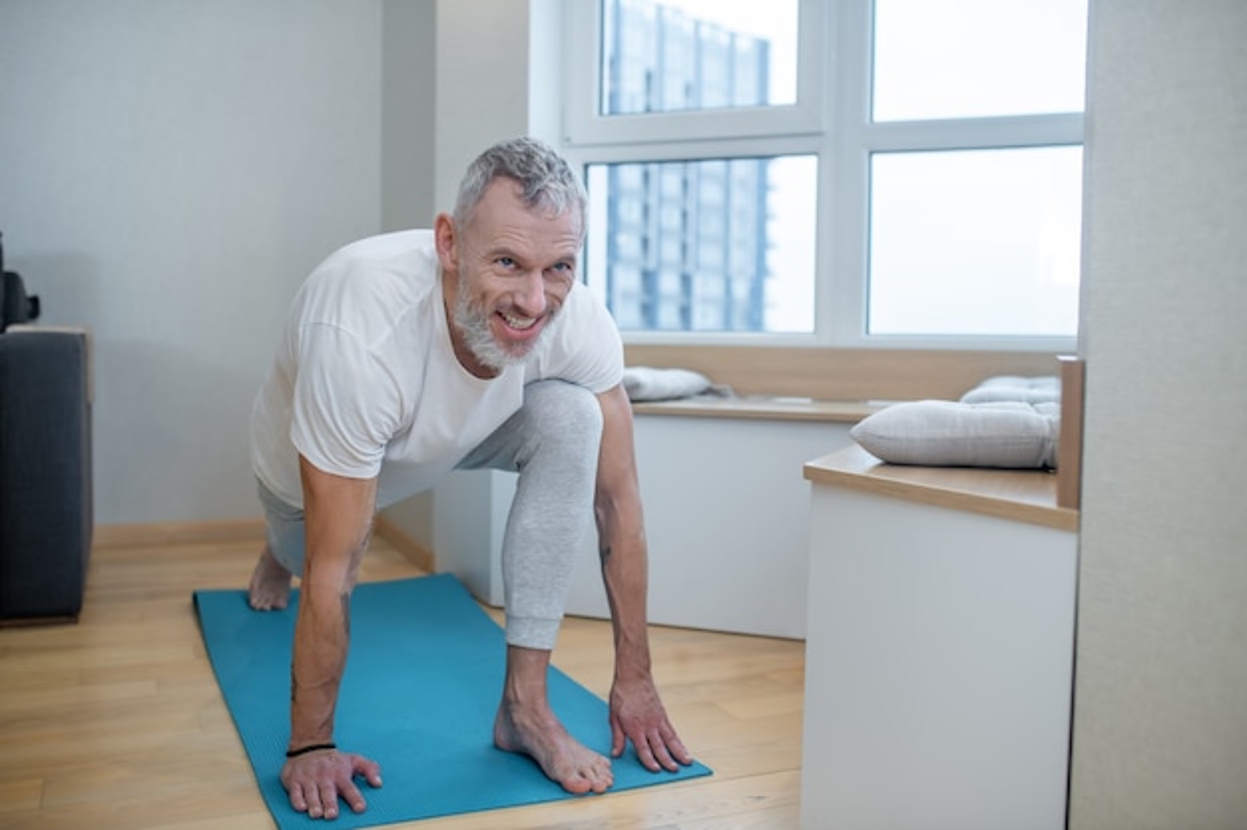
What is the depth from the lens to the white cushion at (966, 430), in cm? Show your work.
Edge pixels: (850, 430), (1056, 437)
Actual size parallel to the image plane ~ 27.3 cm
Size in pixels = sqrt((1056 - 850)**2 + (437 - 430)**2) = 206 px
Focal length ~ 1210 px
Depth = focal length * actual size / size in pixels = 1210 * 27.3 / 206 = 160.4 cm
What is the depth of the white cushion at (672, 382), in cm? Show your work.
Edge pixels: (622, 384), (711, 384)
Actual size parallel to the image plane ~ 20.2 cm
Size in pixels = 711 - 622 = 89 px
Depth = focal length * actual size / size in pixels = 1210 * 20.2 / 89 = 274.6 cm
